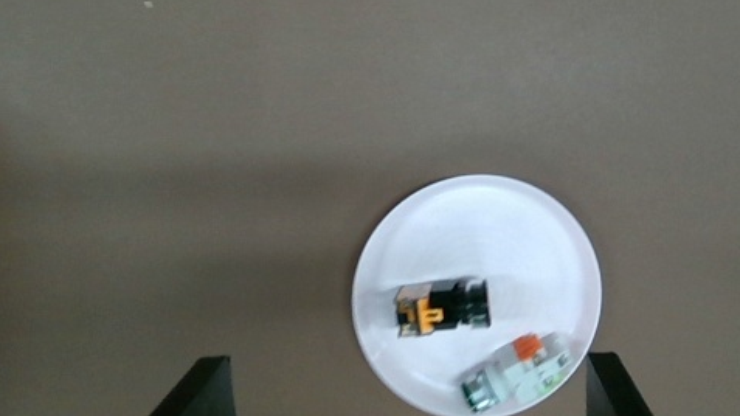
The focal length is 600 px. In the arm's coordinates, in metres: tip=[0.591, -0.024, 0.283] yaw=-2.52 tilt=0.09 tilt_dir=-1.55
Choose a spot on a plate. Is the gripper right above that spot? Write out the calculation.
Plate: pixel (495, 228)
Where the gripper would land: (410, 212)
Offset right in the image ≈ 0.064 m
Offset up in the image ≈ -0.015 m
Image right, in the arm's axes = (cos(yaw), sin(yaw)) = (cos(-2.52), sin(-2.52)) = (-0.813, -0.582)
Image up, in the arm's axes = (-sin(yaw), cos(yaw)) = (0.582, -0.813)
Move = offset right × image right + offset up × image up = 0.064 × (-0.813, -0.582) + (-0.015) × (0.582, -0.813) = (-0.061, -0.025) m
Goal = tip + move = (0.591, -0.024) + (-0.061, -0.025) = (0.530, -0.049) m
Distance to move = √((-0.061)² + (-0.025)²) = 0.066 m
Lined up (within 0.02 m)? 0.066 ≥ 0.02, so no
